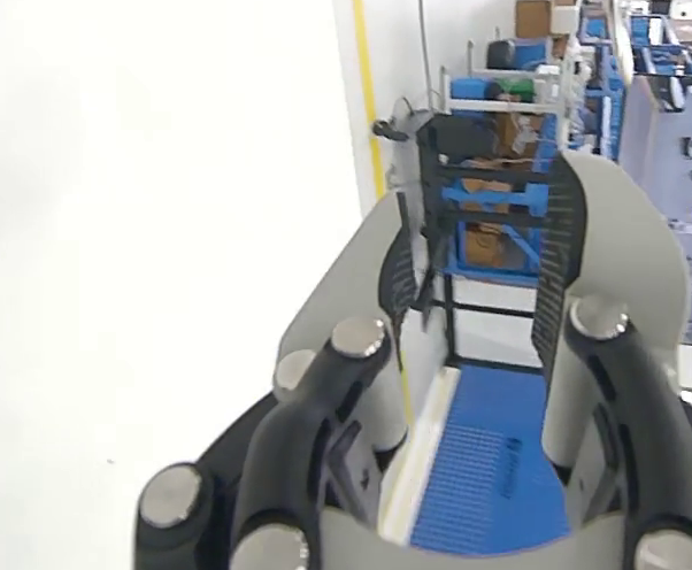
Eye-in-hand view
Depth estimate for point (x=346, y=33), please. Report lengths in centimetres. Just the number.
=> 195.1
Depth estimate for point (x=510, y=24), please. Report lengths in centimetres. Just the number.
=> 437.0
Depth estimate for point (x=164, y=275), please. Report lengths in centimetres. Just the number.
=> 34.9
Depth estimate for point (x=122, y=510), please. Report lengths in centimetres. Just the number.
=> 35.9
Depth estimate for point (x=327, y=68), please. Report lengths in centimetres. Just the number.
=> 45.8
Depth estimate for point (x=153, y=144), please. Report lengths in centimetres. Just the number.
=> 31.8
